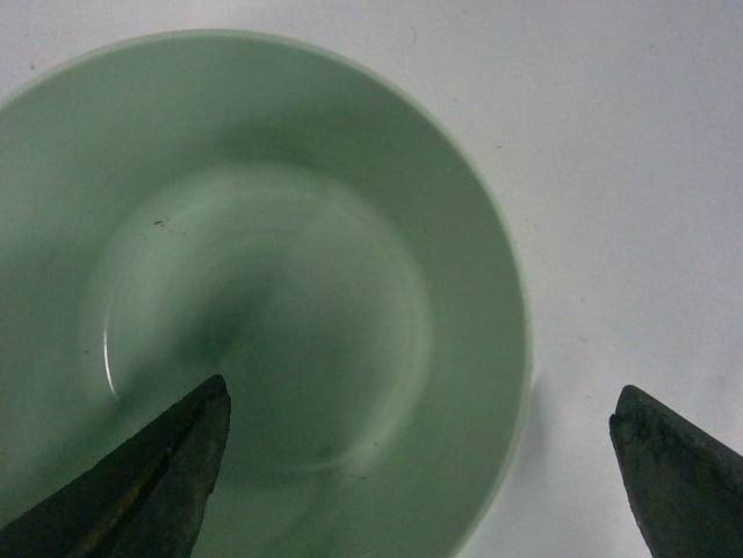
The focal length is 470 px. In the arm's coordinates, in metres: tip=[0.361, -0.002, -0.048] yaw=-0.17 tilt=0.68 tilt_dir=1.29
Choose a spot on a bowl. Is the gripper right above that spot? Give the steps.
Bowl: pixel (257, 280)
Spot straight below the gripper: (404, 385)
Gap right in the picture ≈ -0.041 m
Gap up in the picture ≈ 0.027 m
Picture right, in the arm's axes = (cos(yaw), sin(yaw)) = (cos(-0.17), sin(-0.17)) = (0.986, -0.169)
Picture up, in the arm's axes = (-sin(yaw), cos(yaw)) = (0.169, 0.986)
Move = gap right × picture right + gap up × picture up = -0.041 × (0.986, -0.169) + 0.027 × (0.169, 0.986) = (-0.036, 0.034) m
Target = tip + move = (0.361, -0.002) + (-0.036, 0.034) = (0.325, 0.032) m
Distance to move = √((-0.036)² + 0.034²) = 0.050 m
Lined up (within 0.02 m)? 0.050 ≥ 0.02, so no
